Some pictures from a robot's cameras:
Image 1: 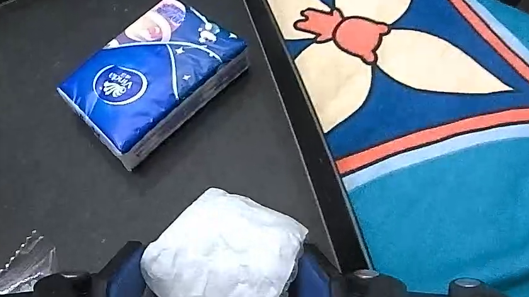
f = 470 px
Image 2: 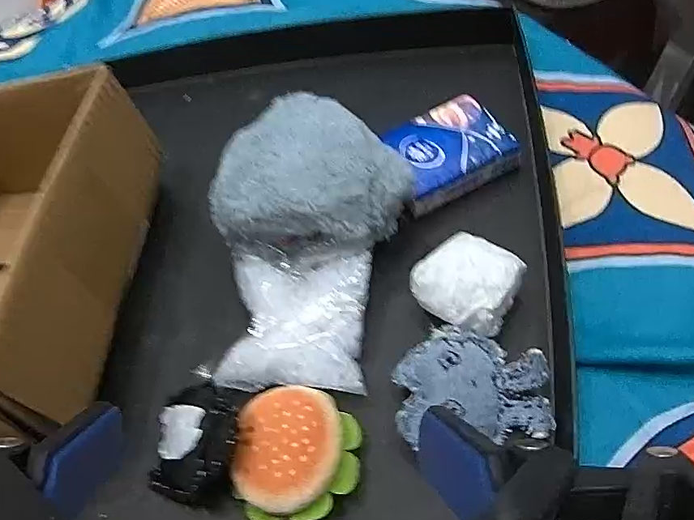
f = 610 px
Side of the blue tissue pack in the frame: right.
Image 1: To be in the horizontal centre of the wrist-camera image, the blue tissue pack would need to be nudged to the right.
